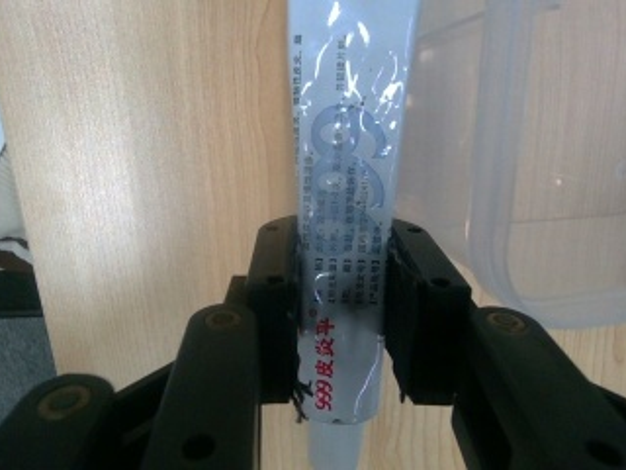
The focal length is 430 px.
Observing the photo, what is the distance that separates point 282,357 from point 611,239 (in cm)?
26.9

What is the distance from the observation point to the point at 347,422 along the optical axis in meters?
0.096

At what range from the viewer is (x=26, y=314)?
35.3 centimetres

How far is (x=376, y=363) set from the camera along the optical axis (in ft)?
0.313

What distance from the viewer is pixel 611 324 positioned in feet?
0.947

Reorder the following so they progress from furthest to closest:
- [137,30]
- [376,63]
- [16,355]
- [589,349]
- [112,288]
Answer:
[16,355], [589,349], [112,288], [137,30], [376,63]

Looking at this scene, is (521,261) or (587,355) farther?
(587,355)

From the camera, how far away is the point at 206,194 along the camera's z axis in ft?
0.684

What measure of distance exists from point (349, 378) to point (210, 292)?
0.142 meters

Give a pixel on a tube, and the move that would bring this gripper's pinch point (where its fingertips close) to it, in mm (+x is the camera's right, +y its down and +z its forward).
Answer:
(341, 196), offset (1, -14, -27)

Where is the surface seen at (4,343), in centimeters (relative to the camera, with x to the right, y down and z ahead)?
(-59.8, 21.1, 79.7)

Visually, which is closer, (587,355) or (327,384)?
(327,384)

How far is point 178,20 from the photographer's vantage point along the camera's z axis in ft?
0.607

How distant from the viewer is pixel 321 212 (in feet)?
0.284

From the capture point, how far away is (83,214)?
199mm

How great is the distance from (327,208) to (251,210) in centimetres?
13.4

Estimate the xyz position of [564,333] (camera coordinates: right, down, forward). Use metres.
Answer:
(0.164, 0.065, 0.282)

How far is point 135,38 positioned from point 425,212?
0.547 feet
